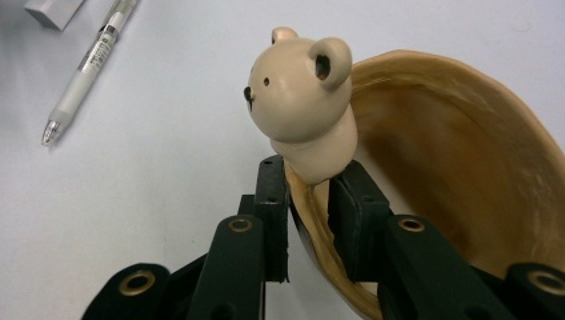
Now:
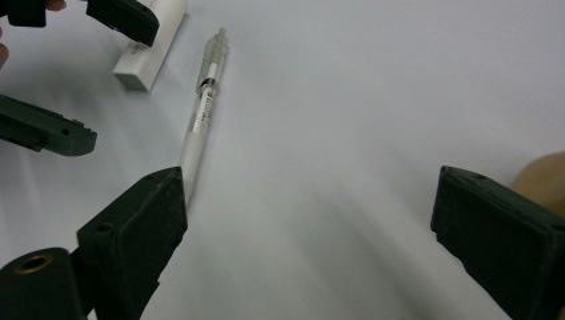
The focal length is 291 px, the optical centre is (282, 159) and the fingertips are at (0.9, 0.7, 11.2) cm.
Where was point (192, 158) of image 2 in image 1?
[75, 95]
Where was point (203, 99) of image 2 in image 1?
[97, 43]
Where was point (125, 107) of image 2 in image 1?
[41, 42]
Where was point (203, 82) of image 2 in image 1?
[101, 28]
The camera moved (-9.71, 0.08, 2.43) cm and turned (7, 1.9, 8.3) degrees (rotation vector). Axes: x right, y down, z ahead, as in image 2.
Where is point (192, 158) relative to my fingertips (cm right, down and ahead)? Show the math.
Match in image 1: (75, 95)
Lens distortion: small
Corrected for the turn = (75, 95) rotated by (-7, -1.9, -8.3) degrees = (58, 162)
Disparity in x = 58 - 192 = -134 px
Pixels from centre = 58 - 282 = -224 px
Depth = (focal length × move right - pixels from centre × move ahead) / disparity = (291 × (-9.71) - (-224) × 2.43) / (-134) = (-2825.61 - (-544.32)) / (-134) = -2281.29 / (-134) = 17.0 cm
Right of the camera = (x - centre x) × depth / focal length = (192 - 282) × 17.0 / 291 = -5.3 cm
Down from the camera = (y - centre y) × depth / focal length = (158 - 159) × 17.0 / 291 = -0.1 cm
Offset = (right, down, depth) - fingertips = (-5.3, -0.1, 17.0) - (0.9, 0.7, 11.2) = (-6.2, -0.8, 5.8) cm
Between the fingers? no
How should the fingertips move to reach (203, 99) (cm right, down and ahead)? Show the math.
Match in image 1: (97, 43)
Lens distortion: small
Corrected for the turn = (97, 43) rotated by (-7, -1.9, -8.3) degrees = (78, 108)
Disparity in x = 78 - 203 = -125 px
Pixels from centre = 78 - 282 = -204 px
Depth = (focal length × move right - pixels from centre × move ahead) / disparity = (291 × (-9.71) - (-204) × 2.43) / (-125) = (-2825.61 - (-495.72)) / (-125) = -2329.89 / (-125) = 18.6 cm
Right of the camera = (x - centre x) × depth / focal length = (203 - 282) × 18.6 / 291 = -5.0 cm
Down from the camera = (y - centre y) × depth / focal length = (99 - 159) × 18.6 / 291 = -3.8 cm
Offset = (right, down, depth) - fingertips = (-5.0, -3.8, 18.6) - (0.9, 0.7, 11.2) = (-5.9, -4.5, 7.4) cm
Between the fingers? no
